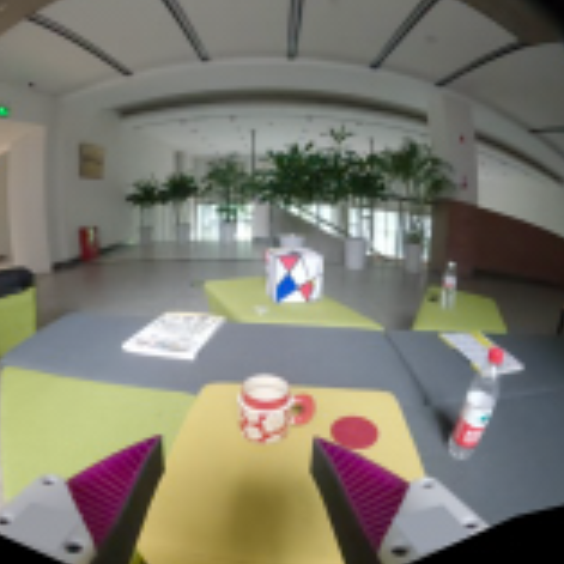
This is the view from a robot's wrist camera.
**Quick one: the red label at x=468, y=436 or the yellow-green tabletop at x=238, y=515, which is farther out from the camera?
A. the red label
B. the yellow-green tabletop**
A.

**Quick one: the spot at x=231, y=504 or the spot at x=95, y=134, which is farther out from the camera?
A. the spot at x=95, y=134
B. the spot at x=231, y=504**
A.

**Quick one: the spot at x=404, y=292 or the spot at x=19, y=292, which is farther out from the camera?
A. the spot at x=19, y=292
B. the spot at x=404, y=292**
B.

